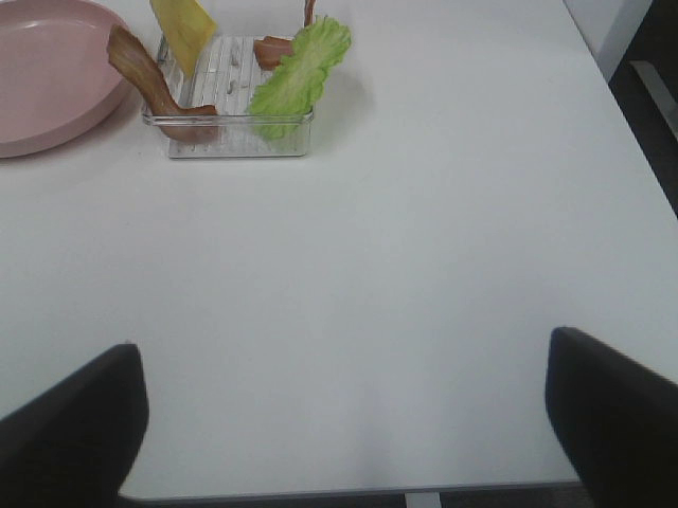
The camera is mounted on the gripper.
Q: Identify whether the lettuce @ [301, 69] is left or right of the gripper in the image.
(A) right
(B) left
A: B
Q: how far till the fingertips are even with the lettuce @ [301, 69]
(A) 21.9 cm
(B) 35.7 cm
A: B
